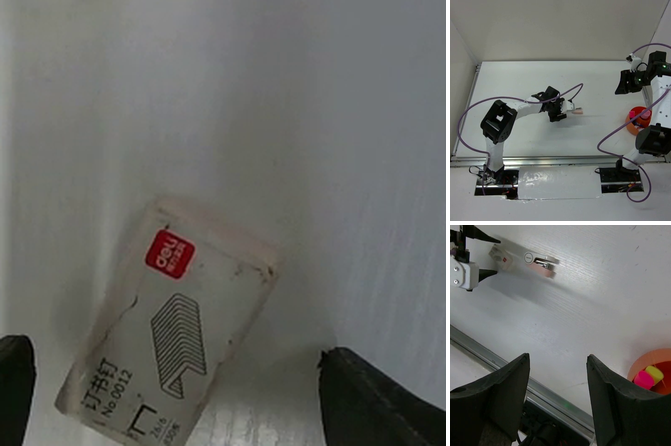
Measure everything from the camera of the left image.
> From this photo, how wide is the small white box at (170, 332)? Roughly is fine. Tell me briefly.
0.03 meters wide.
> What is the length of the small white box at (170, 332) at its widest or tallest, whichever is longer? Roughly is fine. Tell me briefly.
Roughly 0.05 meters.
